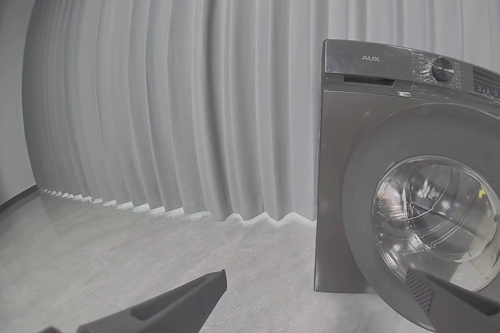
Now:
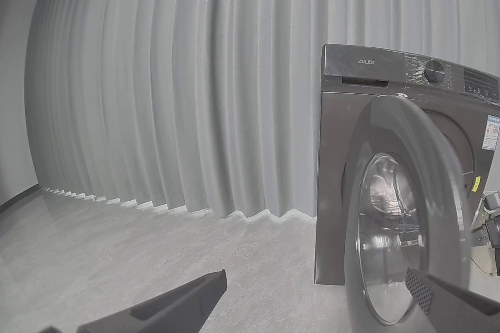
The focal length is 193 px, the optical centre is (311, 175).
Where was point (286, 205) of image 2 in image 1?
[284, 208]
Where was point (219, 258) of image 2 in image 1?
[216, 263]
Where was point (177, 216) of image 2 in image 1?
[174, 219]
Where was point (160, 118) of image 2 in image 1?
[156, 119]
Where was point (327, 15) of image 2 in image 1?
[327, 11]
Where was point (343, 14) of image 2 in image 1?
[344, 10]
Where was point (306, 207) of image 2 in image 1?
[305, 211]
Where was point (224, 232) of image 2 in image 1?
[221, 236]
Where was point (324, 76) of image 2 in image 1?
[324, 73]
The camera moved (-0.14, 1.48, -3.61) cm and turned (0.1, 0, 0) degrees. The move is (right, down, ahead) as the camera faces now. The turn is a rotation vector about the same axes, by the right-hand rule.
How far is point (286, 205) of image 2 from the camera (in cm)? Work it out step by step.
In image 1: (284, 208)
Lens distortion: small
Without the rotation = (284, 208) rotated by (-0.1, 0, 0) degrees = (284, 208)
Shift in y = 208 - 205 = 3 px, too small to triangulate
Depth by eye ≈ 120.4 cm
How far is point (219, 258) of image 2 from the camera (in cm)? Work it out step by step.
In image 1: (216, 263)
Lens distortion: too large to triangulate
Depth by eye ≈ 83.5 cm
